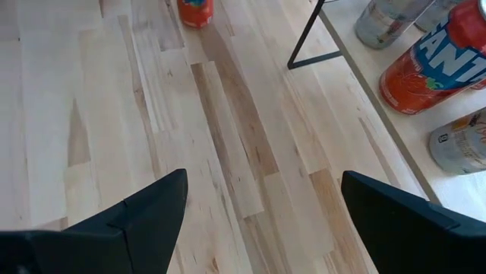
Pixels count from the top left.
### For a student exercise: find the displacement, in the gripper frame, from the fingertips to the orange Fanta can at pixel 201,17. Measure in m. Use a full sentence.
Using the gripper's own axes, the move from the fingertips to the orange Fanta can at pixel 201,17 is 0.097m left, 0.103m up and 0.416m forward.

### For a student exercise: find the displacement, in the gripper frame, from the fingertips to the red can at pixel 439,68. Measure in m. Use a full sentence.
Using the gripper's own axes, the move from the fingertips to the red can at pixel 439,68 is 0.162m right, 0.037m up and 0.131m forward.

### If you want to line up with the silver can at pixel 458,139, is it a left or a right move? Use a full sentence.
Relative to the gripper, the silver can at pixel 458,139 is on the right.

